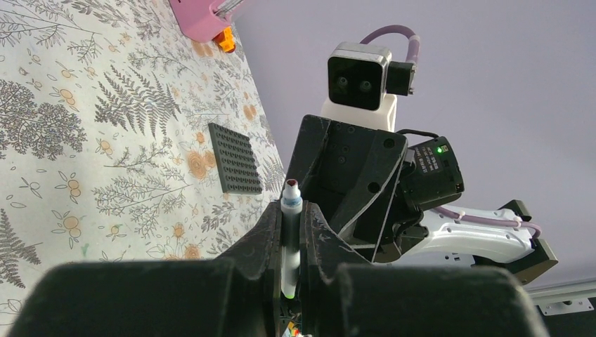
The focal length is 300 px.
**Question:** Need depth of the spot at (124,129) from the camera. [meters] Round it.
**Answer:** 0.36 m

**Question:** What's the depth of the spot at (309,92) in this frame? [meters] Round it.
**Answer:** 0.83 m

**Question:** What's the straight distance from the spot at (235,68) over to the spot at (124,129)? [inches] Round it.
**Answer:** 17 in

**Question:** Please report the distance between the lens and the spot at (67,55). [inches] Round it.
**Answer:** 12 in

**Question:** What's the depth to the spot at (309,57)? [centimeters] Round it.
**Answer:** 82 cm

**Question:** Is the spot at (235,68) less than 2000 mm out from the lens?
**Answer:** Yes

